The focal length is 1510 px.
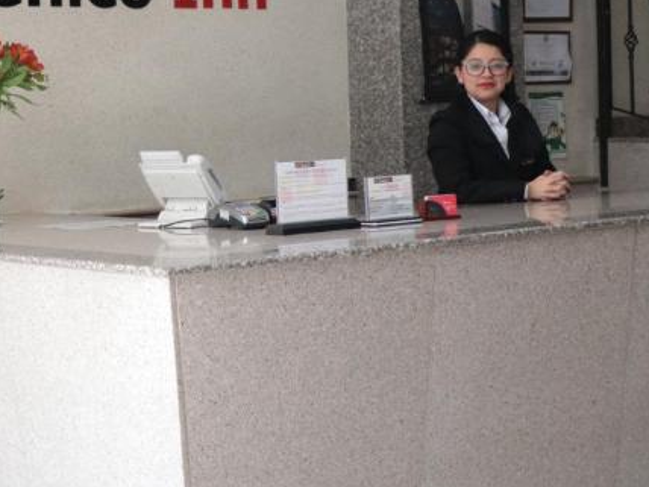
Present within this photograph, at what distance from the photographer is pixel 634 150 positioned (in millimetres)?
7191

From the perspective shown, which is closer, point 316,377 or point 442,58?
point 316,377

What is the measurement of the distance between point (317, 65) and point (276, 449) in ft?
10.6

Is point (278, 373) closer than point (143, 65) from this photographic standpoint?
Yes

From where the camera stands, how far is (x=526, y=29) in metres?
7.11

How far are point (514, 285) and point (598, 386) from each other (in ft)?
1.45

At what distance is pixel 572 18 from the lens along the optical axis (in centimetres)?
729

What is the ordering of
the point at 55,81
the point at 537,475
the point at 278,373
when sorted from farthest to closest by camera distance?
the point at 55,81, the point at 537,475, the point at 278,373

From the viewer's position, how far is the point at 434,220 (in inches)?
167

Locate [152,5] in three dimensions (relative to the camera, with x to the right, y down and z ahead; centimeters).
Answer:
(-68, -93, 586)

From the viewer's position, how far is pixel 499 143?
5262 millimetres

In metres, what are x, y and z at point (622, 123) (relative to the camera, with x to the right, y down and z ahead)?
(1.44, -0.58, 7.38)

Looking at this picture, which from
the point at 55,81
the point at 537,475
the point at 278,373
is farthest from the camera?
the point at 55,81

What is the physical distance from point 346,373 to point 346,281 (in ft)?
0.71

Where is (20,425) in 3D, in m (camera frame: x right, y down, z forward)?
(-0.76, 0.45, 3.76)

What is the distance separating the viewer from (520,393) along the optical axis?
395 cm

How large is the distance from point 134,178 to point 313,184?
200cm

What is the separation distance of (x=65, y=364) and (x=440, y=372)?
36.1 inches

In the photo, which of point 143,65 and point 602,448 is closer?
point 602,448

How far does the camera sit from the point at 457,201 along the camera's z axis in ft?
15.6

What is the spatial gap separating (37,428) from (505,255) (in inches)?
49.2

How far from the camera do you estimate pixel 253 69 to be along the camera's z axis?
244 inches

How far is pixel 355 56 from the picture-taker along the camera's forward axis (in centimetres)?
649
